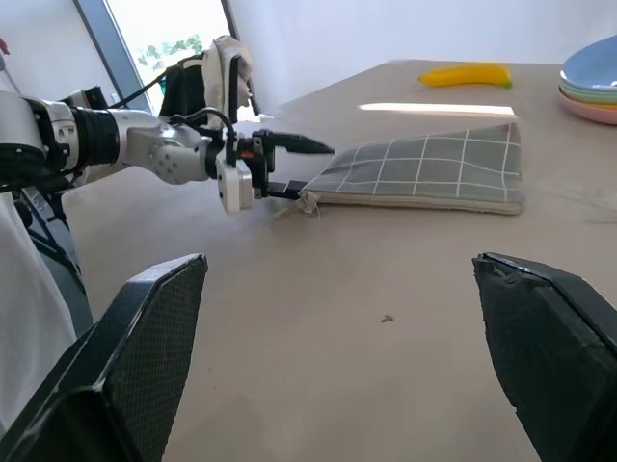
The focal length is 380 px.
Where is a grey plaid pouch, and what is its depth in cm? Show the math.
Pixel: (464, 170)
Edge pixels: (326, 168), (520, 168)
Size in the image = 520 - 326 = 194 px
True size ≈ 20.4 cm
Depth = focal length * true size / size in the image = 380 * 20.4 / 194 = 40.0 cm
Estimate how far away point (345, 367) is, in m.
0.24
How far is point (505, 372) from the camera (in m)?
0.08
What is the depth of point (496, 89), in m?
0.60
